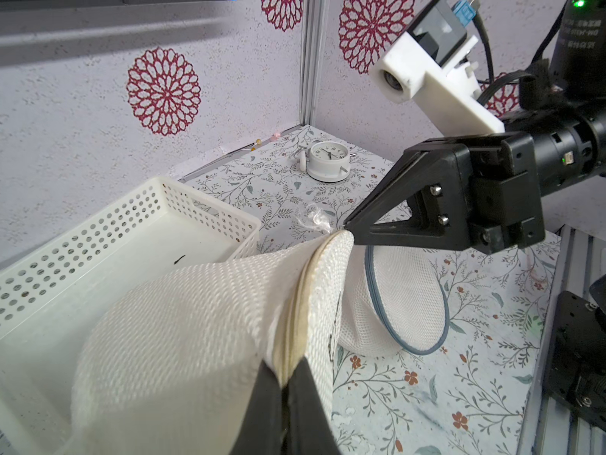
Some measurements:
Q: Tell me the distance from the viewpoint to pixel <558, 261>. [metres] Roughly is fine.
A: 0.53
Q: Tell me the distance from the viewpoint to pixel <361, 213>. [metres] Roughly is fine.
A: 0.19
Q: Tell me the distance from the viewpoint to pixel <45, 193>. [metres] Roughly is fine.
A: 0.45
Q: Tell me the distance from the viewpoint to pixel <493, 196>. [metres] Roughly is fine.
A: 0.17
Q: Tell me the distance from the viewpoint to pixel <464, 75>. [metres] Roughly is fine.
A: 0.17
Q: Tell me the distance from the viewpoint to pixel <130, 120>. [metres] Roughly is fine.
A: 0.50
